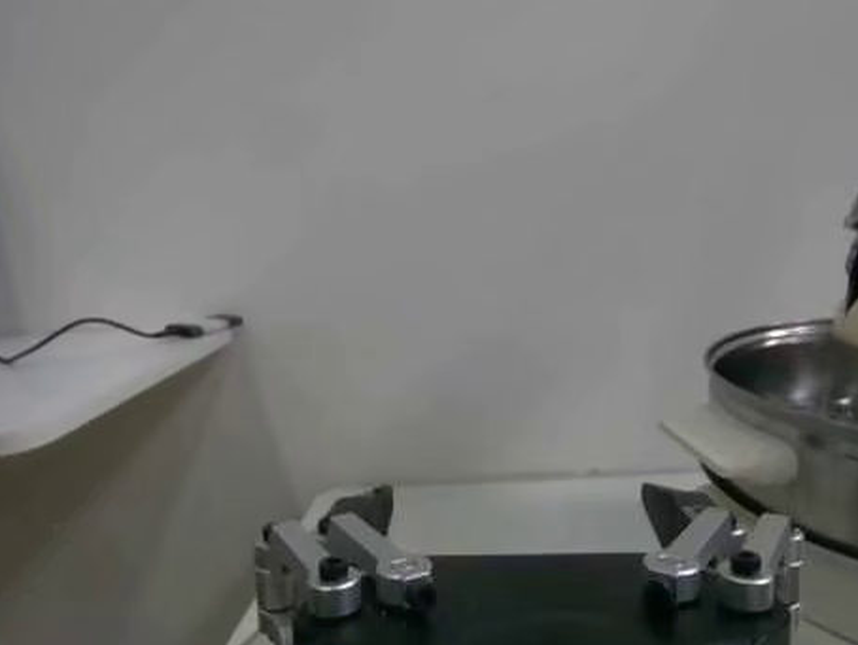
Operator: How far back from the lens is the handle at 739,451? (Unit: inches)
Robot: 13.8 inches
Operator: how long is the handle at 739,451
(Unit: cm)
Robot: 7.9 centimetres
